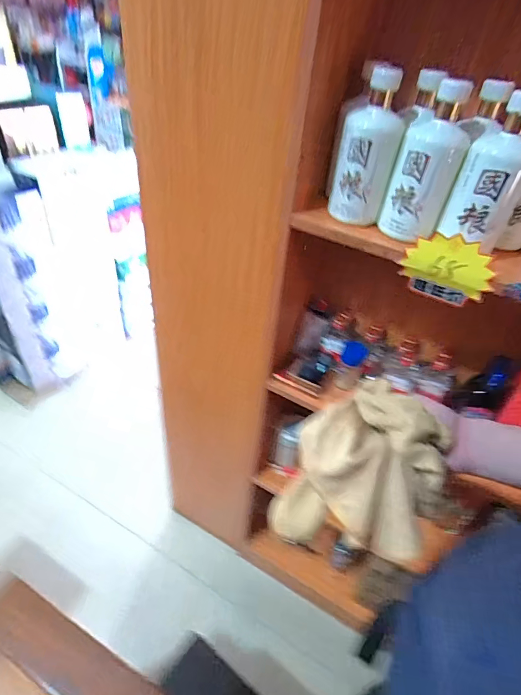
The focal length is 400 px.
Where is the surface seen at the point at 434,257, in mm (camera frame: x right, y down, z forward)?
(240, -123, 551)

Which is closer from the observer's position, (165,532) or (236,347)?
(236,347)

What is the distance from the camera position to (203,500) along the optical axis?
1438 mm

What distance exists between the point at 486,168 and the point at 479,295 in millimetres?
160

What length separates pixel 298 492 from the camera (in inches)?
18.28

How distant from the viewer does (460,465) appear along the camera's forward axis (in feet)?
1.433

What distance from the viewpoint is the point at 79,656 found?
0.552 meters

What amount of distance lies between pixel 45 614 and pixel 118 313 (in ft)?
5.677

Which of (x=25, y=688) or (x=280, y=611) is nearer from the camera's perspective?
(x=25, y=688)

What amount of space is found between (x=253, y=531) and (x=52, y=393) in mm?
1254

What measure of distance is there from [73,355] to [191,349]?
1.095 m

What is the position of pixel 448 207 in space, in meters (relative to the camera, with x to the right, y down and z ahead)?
(0.258, -0.193, 0.550)

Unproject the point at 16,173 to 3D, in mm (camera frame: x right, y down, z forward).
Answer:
(-982, -701, 1611)

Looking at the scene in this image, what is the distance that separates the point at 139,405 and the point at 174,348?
3.963 ft

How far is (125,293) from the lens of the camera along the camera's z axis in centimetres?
212.4

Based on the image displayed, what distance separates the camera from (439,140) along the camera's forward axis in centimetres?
51.0

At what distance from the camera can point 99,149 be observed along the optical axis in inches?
80.25

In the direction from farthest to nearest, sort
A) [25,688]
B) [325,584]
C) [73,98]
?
[73,98] → [325,584] → [25,688]

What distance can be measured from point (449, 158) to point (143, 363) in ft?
6.431

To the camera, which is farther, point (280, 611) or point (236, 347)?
point (280, 611)

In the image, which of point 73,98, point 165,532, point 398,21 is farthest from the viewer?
point 73,98

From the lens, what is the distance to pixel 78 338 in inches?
79.53

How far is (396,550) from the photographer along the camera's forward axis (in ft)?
1.382
